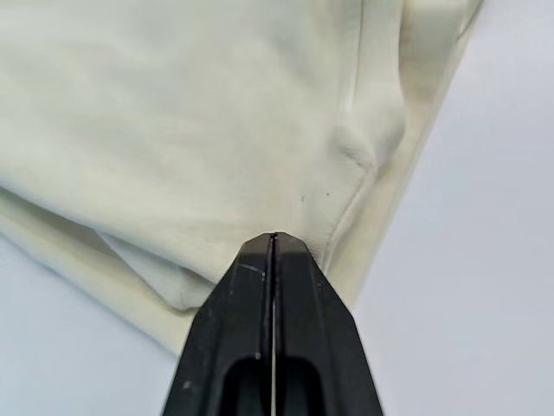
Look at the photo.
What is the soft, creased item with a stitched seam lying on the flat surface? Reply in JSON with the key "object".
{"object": "folded cloth or garment"}

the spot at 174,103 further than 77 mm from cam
Yes

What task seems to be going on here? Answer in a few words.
Handling or folding fabric

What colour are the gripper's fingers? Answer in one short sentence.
The gripper's fingers are black.

